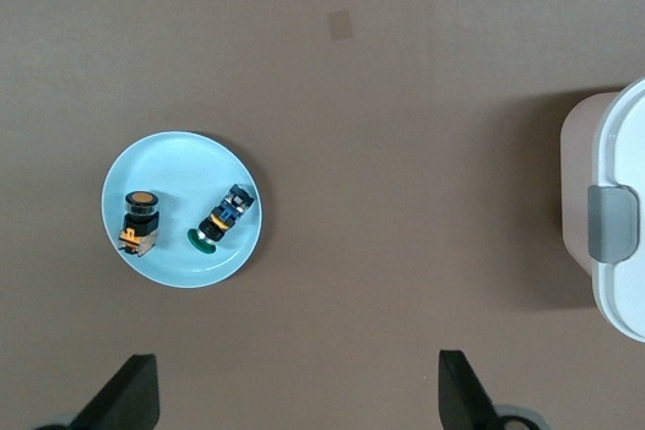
Are my fingertips within 300 millimetres of the blue plate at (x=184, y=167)? Answer yes or no.
Answer: No.
